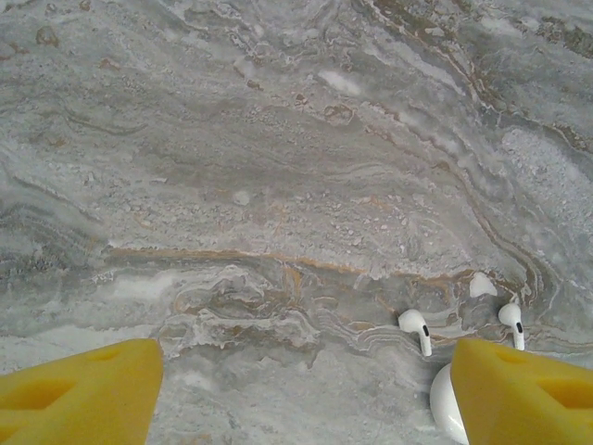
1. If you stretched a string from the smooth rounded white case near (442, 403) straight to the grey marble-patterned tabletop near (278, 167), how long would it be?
Around 7.2 inches
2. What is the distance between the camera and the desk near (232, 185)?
Around 9.5 inches
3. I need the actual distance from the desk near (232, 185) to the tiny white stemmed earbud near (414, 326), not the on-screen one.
Around 5.9 inches
